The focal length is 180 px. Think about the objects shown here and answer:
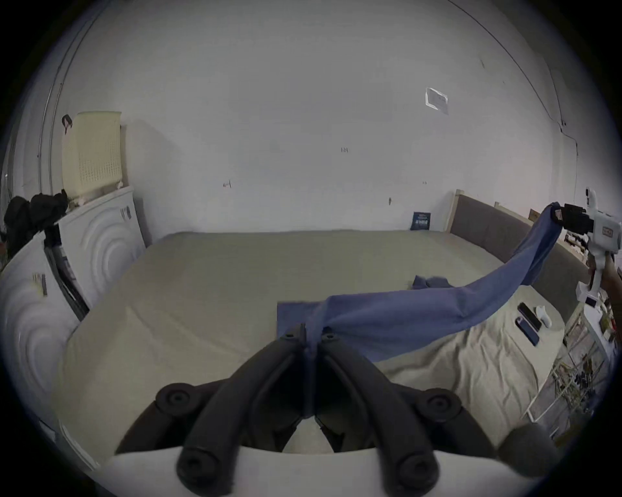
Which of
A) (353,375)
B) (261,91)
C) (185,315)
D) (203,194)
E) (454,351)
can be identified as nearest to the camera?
(353,375)

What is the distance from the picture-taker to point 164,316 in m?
0.387

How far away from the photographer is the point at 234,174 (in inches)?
34.37

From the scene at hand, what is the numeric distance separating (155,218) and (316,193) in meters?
1.036

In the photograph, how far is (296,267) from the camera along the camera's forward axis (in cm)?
67.4

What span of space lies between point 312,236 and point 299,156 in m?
0.433

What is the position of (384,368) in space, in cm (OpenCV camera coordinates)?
(15.0, 24.7, 30.9)

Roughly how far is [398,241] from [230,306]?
2.900 ft

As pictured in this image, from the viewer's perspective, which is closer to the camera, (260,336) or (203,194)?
(260,336)

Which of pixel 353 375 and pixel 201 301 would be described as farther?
pixel 201 301

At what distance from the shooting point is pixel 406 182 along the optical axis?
1.035 metres

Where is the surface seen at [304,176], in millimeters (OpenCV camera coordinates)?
(-40, -392, 939)

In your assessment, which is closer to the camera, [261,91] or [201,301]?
[201,301]

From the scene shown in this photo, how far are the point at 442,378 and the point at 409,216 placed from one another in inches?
43.25

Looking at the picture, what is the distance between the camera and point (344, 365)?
0.230 feet

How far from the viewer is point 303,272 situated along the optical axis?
2.109 ft

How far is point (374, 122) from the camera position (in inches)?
33.16

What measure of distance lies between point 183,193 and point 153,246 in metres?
0.342

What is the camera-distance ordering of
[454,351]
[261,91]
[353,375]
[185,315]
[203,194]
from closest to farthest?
[353,375], [454,351], [185,315], [261,91], [203,194]

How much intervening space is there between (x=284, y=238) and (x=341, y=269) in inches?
14.50

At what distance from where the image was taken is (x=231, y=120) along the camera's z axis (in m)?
0.734

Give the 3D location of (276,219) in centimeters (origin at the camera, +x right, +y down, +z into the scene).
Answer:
(-19.9, -17.0, 102.4)

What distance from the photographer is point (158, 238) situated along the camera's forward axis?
94.0cm
